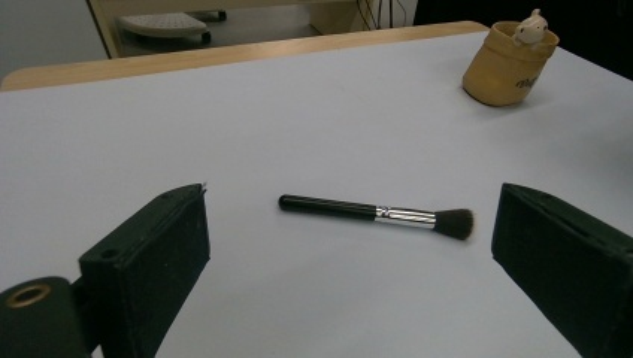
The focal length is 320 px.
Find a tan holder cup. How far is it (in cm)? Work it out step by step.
Position in the image: (506, 66)
Endpoints: (480, 46), (536, 78)
Apparent size = √((536 − 480)² + (78 − 46)²) = 64 px
Real size ≈ 7.3 cm
Depth = focal length × real size ÷ apparent size = 320 × 7.3 ÷ 64 = 36.5 cm
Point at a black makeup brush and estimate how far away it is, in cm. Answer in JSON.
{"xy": [450, 223], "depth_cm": 24.1}
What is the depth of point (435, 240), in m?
0.243
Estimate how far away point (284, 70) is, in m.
0.407
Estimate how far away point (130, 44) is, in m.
1.654
